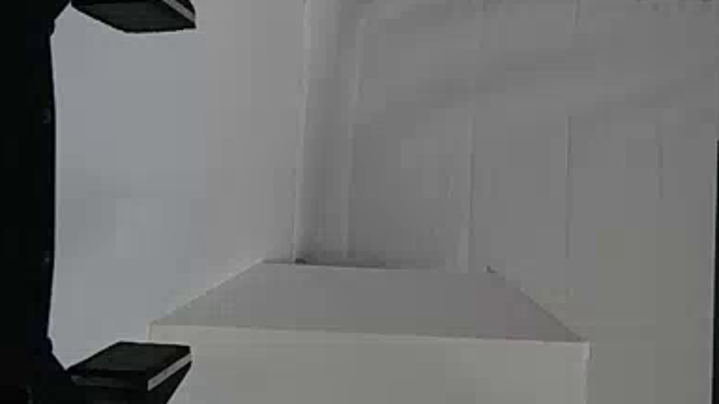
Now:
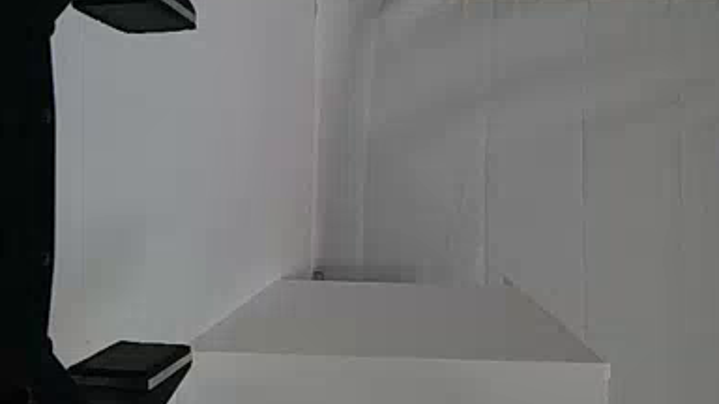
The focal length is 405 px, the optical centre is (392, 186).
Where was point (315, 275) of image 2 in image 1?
[297, 262]
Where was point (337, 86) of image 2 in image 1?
[326, 73]
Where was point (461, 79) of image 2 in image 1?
[451, 70]
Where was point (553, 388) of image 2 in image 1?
[532, 366]
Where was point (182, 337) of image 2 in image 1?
[159, 312]
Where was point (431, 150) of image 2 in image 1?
[419, 140]
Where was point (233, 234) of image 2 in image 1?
[214, 211]
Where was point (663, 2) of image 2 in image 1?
[651, 1]
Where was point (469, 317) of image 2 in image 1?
[451, 299]
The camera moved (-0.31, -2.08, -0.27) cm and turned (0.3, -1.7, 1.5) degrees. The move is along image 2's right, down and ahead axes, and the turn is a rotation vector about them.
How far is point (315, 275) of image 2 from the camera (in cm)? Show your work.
Same point in image 1: (297, 262)
Lens distortion: small
With the camera's turn undone = (297, 262) rotated by (-0.3, 1.7, -1.5) degrees = (312, 266)
Parallax in y = 266 - 275 = -9 px, too small to triangulate
Estimated depth: about 93.5 cm
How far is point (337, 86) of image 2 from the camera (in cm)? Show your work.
Same point in image 1: (326, 73)
Lens distortion: small
With the camera's turn undone = (326, 73) rotated by (-0.3, 1.7, -1.5) degrees = (335, 77)
Parallax in y = 77 - 86 = -9 px, too small to triangulate
Estimated depth: about 95.9 cm
